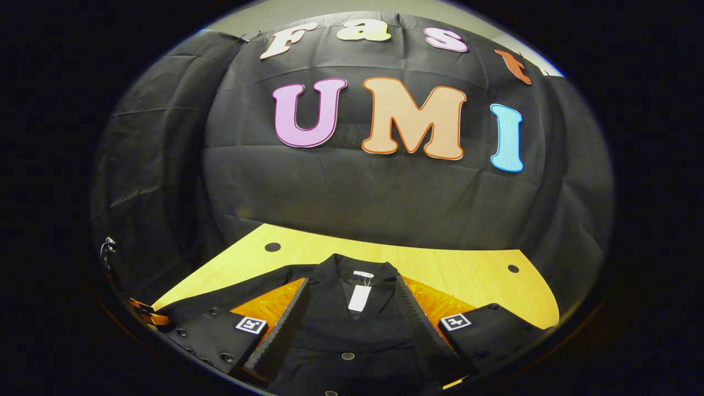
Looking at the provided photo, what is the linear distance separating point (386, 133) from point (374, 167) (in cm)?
14.2

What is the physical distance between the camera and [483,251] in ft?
1.902

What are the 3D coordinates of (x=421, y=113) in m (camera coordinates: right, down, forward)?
(0.245, -0.387, 0.480)

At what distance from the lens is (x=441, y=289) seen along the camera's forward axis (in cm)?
41.1

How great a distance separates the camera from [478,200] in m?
0.556

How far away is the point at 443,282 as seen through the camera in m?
0.436

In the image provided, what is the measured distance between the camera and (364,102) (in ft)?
1.664

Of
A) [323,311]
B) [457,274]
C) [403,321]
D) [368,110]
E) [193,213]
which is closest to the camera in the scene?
[403,321]

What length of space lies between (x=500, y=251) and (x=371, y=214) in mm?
608

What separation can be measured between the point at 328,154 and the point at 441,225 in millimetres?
522

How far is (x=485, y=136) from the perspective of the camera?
45.4cm

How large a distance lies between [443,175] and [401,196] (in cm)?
17.7

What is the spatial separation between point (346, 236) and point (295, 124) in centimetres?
54.9

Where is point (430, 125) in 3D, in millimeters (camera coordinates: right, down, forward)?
(279, -344, 496)

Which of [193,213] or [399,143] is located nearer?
[399,143]

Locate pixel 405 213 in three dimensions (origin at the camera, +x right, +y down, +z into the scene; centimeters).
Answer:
(21.4, -0.9, 65.0)

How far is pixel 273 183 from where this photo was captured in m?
0.699

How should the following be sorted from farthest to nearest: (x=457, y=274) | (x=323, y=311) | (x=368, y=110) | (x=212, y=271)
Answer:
(x=368, y=110) → (x=457, y=274) → (x=212, y=271) → (x=323, y=311)

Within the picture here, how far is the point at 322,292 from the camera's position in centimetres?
39.5

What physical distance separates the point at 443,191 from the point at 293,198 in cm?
58.0

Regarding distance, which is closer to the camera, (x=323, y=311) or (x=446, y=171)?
(x=323, y=311)

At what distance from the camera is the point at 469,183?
0.544 metres

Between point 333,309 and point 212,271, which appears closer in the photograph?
point 333,309
